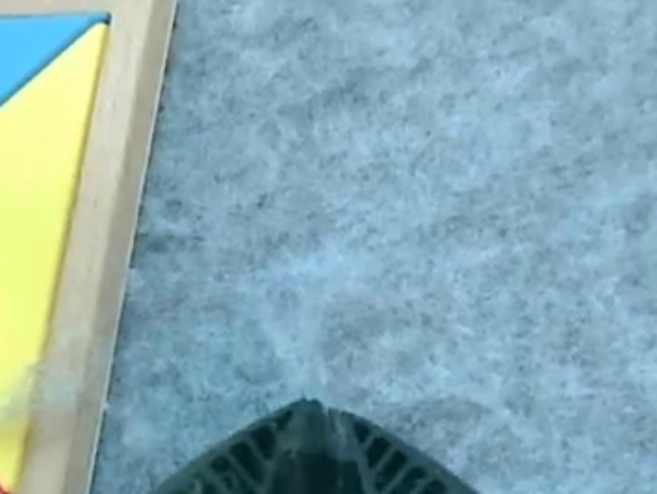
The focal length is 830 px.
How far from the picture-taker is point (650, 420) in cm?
13.8

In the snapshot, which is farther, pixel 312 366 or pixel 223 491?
pixel 312 366

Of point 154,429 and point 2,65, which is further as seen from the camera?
point 2,65

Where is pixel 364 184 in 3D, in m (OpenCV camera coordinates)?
(0.007, -0.012, 0.164)

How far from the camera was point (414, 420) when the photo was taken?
0.148 metres

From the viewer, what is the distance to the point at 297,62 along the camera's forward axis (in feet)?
0.580

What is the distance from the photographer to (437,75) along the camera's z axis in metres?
0.167

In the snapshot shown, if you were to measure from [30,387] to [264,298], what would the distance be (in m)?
0.046

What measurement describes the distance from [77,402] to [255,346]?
3.4cm

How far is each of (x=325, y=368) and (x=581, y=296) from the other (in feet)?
0.159

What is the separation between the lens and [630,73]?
0.157 meters

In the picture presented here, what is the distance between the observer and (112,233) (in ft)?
0.549

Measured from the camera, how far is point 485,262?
0.503 feet

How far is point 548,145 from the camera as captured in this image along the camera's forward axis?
0.157 meters

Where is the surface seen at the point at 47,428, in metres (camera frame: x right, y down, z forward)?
(-0.052, 0.034, 0.158)

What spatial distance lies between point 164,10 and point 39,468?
0.096m

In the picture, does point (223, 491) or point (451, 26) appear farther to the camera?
point (451, 26)

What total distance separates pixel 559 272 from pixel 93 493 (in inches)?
3.80

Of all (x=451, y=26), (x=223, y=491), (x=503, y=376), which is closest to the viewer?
(x=223, y=491)

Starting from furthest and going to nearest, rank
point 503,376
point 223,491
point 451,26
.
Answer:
point 451,26, point 503,376, point 223,491

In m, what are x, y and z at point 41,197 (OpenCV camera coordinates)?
(-0.057, -0.010, 0.172)

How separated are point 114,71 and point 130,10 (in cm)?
1.4

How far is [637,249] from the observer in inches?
5.77
